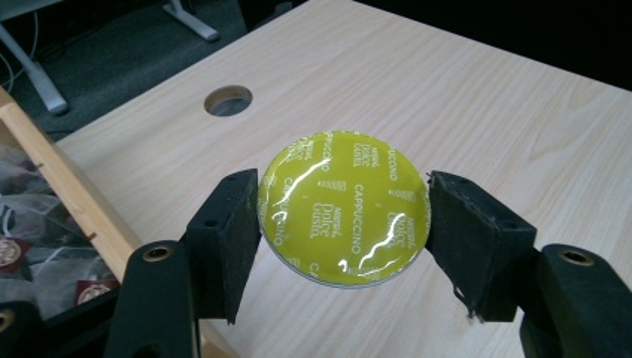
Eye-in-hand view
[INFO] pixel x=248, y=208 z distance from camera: 3in.
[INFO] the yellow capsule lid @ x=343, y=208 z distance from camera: 3in.
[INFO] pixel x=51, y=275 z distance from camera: 6in.
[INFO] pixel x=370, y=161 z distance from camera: 4in.
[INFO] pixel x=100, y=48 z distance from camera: 67in.
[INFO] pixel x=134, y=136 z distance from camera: 12in.
